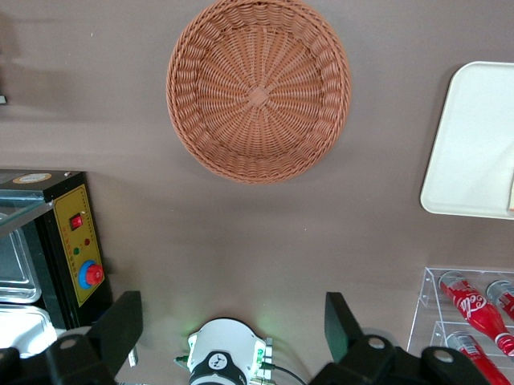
left or right of the jaws: the basket seen at (259,88) right
The basket seen at (259,88) relative to the end effector axis, up/down, as seen from the wrist camera (cm)? A rough figure will do. Write numbers in words. up by seventeen centimetres
What is the forward (approach-axis) distance from the jaw tips to the basket seen at (259,88) (cm)? A rough figure will do. Write numbers in words. forty centimetres
